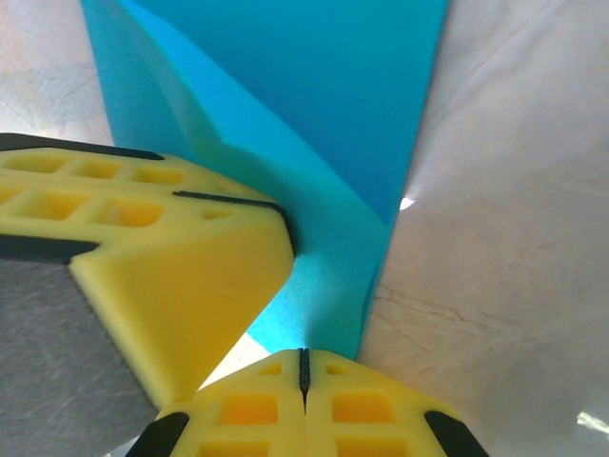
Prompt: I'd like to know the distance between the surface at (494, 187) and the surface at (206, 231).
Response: 4.4 cm

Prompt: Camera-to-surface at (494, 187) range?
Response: 5.1 cm

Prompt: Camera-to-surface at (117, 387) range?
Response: 6.1 cm

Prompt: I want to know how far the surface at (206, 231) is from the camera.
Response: 6.3 cm

